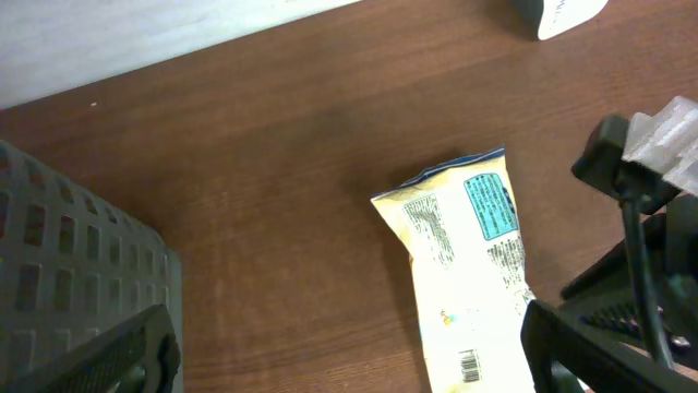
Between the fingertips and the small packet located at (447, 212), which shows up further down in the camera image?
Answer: The fingertips
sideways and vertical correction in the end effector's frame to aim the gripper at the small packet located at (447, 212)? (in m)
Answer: Right: 0.089 meters / down: 0.083 meters
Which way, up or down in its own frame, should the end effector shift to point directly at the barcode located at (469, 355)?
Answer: Down
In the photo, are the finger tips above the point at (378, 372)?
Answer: Yes
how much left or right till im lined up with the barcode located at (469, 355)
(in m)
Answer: Right: 0.104 meters
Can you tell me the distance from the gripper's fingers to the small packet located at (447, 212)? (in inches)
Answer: 9.7 inches
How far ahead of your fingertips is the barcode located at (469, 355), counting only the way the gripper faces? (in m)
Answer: 0.144 meters
